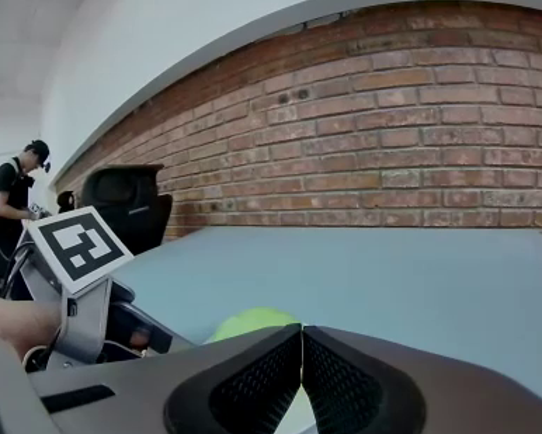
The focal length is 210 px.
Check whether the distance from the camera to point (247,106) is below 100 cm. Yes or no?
Yes

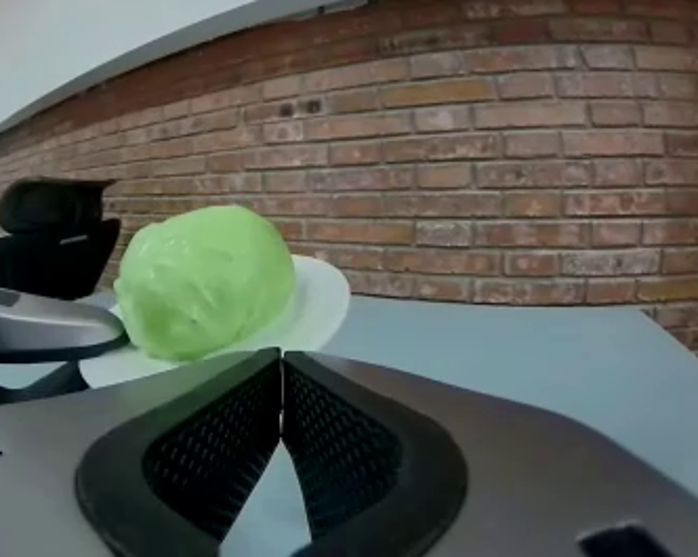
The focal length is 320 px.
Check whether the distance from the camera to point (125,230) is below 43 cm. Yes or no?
No

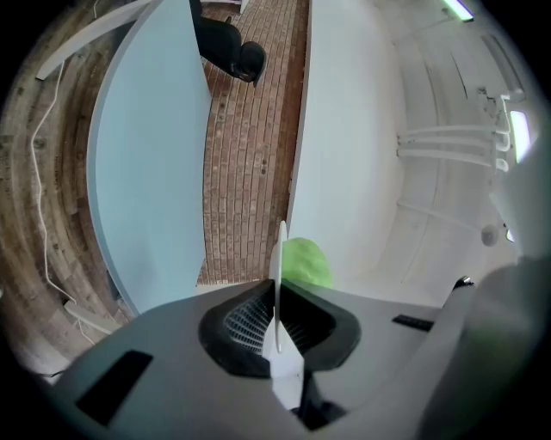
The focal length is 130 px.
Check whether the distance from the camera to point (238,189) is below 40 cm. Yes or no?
No

